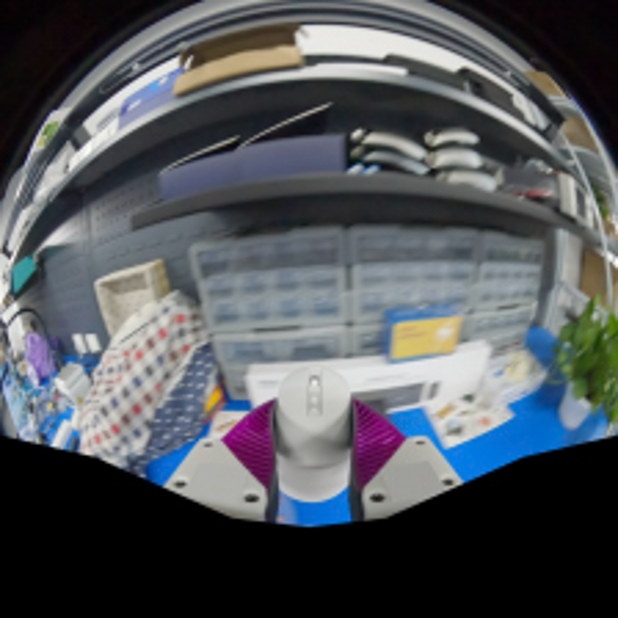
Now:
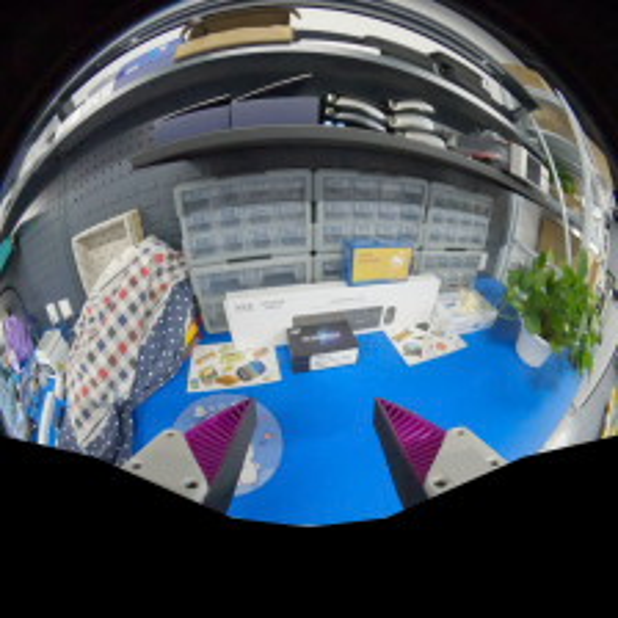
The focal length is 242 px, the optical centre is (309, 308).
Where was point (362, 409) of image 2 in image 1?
hidden
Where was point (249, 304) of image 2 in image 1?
[274, 381]
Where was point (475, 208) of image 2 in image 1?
[528, 256]
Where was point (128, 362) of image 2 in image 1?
[142, 423]
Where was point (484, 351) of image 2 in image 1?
[530, 420]
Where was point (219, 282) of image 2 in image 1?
[244, 351]
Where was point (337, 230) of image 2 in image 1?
[377, 298]
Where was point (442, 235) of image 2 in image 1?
[494, 294]
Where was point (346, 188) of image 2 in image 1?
[386, 248]
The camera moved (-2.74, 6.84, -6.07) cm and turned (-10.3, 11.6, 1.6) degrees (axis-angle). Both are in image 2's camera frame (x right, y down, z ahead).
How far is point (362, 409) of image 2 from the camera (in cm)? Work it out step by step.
Match in image 1: hidden, so can't triangulate
Depth ≈ 42.0 cm
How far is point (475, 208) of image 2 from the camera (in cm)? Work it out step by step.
Match in image 1: (528, 256)
Lens distortion: too large to triangulate
Depth ≈ 53.4 cm
